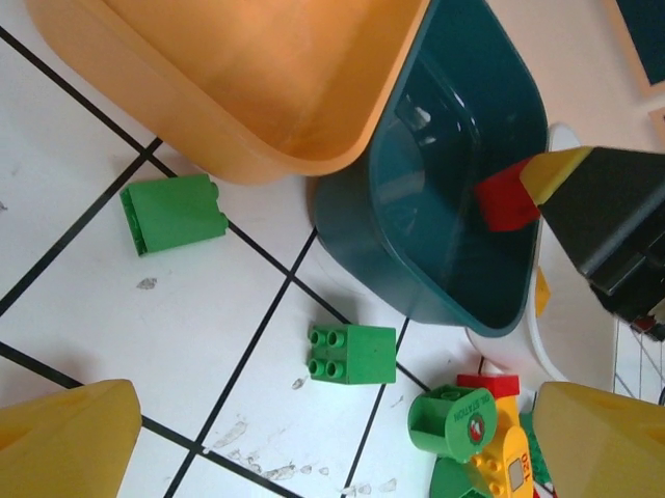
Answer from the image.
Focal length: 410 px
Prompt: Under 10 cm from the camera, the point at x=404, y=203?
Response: no

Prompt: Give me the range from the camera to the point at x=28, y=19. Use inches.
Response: ~6.8 in

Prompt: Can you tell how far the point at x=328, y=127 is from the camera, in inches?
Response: ~9.2 in

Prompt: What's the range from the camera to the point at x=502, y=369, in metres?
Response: ~0.347 m

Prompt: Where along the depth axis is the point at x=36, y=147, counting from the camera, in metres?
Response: ~0.168 m

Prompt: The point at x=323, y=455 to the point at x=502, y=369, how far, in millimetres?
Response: ~188 mm

